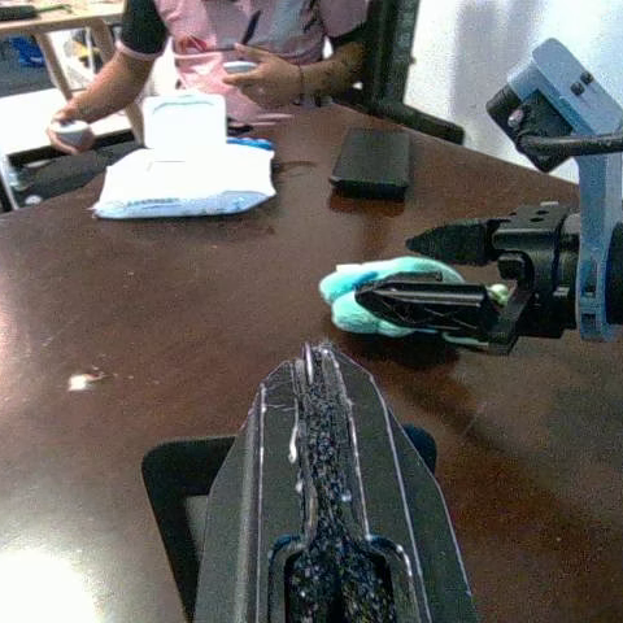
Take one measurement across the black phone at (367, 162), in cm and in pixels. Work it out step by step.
True size ≈ 7.3 cm
Edges: (337, 159), (409, 167)
Apparent size = √((409 − 337)² + (167 − 159)²) = 72 px
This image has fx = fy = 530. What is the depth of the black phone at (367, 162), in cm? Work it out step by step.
Depth = focal length × true size ÷ apparent size = 530 × 7.3 ÷ 72 = 53.7 cm
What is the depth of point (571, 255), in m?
0.24
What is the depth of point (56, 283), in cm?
41.5
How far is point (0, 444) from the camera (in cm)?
29.3
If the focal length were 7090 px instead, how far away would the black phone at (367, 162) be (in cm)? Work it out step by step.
Depth = focal length × true size ÷ apparent size = 7090 × 7.3 ÷ 72 = 718.8 cm
